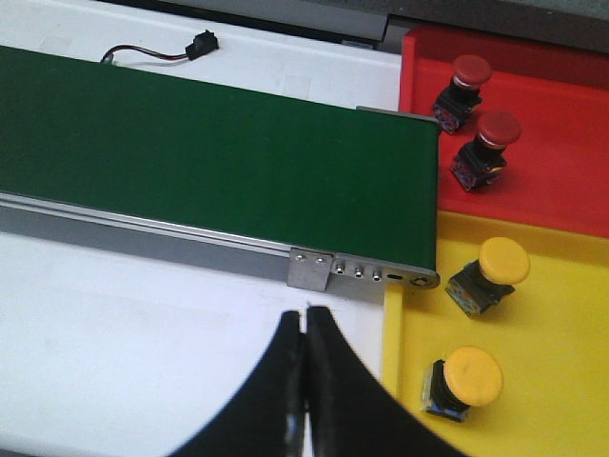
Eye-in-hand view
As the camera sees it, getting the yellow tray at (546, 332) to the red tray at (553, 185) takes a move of 4.9 centimeters to the right, 13.1 centimeters up and 8.1 centimeters forward.
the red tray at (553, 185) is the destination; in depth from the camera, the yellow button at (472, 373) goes farther
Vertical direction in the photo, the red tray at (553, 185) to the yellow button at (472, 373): down.
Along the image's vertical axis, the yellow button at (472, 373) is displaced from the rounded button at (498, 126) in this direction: down.
